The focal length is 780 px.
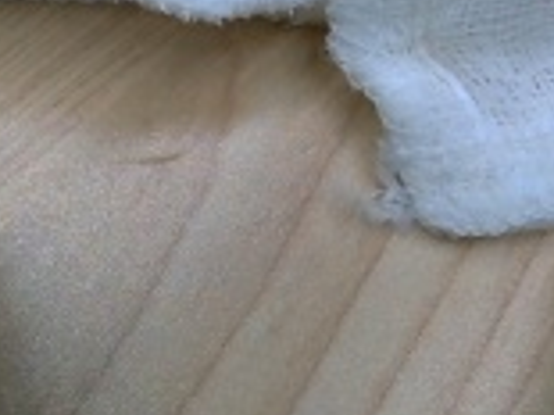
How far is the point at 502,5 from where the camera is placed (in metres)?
0.10

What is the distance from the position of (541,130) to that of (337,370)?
4.1 cm

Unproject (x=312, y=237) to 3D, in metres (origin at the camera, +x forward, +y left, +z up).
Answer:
(0.101, -0.004, -0.004)

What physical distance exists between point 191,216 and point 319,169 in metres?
0.02

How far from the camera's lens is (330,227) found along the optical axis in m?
0.10

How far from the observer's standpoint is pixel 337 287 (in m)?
0.10

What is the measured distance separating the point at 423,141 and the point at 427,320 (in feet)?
0.08

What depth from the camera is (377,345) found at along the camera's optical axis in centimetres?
9.6

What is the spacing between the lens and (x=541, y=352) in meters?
0.10

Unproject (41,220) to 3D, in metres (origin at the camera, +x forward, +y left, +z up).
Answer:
(0.100, 0.031, -0.002)

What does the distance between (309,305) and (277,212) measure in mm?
13

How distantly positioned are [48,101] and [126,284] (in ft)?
0.10

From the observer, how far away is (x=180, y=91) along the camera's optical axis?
10.9 cm

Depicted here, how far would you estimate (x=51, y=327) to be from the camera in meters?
0.10

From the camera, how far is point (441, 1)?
0.10 m

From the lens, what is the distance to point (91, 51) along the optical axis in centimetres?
11.1

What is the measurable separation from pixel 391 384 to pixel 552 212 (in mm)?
31

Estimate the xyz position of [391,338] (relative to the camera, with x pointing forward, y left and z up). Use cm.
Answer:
(9.6, -1.4, -1.6)
